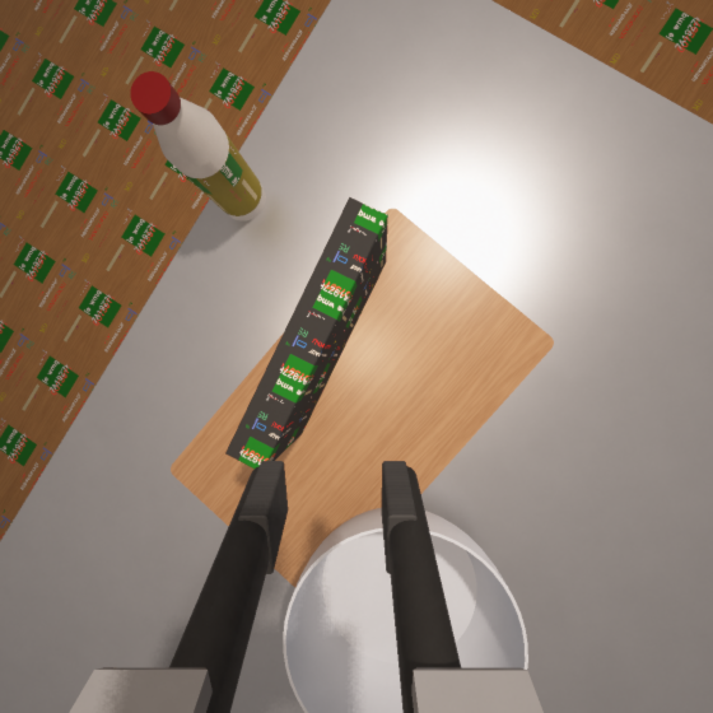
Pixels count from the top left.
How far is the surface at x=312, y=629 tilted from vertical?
18 deg

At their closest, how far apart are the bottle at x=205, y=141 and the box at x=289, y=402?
0.126 meters

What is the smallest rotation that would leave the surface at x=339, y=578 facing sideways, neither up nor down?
90 deg

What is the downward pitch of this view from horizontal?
86 deg

